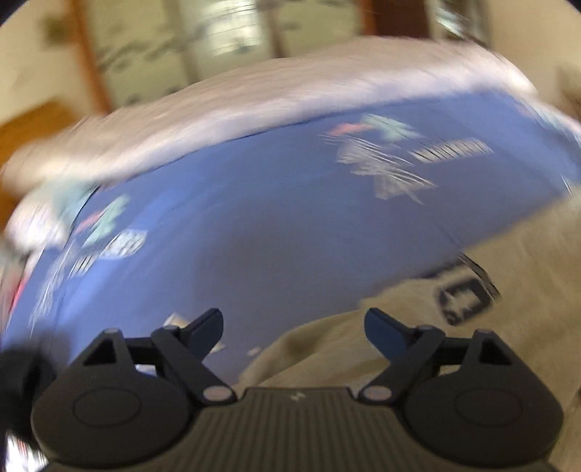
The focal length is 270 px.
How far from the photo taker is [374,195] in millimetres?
298

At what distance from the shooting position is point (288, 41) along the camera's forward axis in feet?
4.794

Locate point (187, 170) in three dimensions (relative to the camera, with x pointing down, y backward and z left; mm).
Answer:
(-149, -482, 216)

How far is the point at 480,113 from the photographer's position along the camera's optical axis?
0.448 m

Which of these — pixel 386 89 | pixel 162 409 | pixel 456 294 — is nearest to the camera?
pixel 162 409

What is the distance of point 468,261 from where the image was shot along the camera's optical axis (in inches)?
8.04

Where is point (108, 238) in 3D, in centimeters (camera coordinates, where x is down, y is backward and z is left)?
(-1.3, -36.6, 31.5)

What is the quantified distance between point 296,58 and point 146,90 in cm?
121.0

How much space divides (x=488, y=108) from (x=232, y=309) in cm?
69.0

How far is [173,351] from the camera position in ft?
0.247

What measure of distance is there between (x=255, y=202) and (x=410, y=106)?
0.450 metres

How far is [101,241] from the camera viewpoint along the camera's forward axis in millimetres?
366

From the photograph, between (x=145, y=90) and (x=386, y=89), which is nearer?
(x=386, y=89)

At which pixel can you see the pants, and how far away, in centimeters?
(472, 291), 18.4 centimeters

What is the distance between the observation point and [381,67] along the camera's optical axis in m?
0.567

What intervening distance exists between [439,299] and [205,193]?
34.7 cm

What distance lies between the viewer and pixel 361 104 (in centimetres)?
54.8

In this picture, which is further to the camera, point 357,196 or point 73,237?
point 73,237
